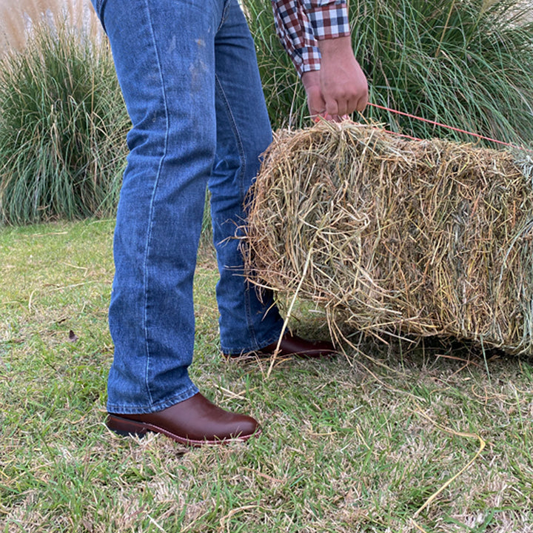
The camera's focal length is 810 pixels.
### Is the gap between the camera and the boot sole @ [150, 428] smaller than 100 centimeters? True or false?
False

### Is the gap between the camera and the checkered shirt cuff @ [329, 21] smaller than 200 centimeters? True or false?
True

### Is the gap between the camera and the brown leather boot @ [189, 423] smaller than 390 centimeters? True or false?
True

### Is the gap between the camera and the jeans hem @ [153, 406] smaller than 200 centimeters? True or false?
True

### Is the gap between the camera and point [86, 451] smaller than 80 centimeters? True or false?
False

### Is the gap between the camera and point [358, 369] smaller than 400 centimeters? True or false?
True

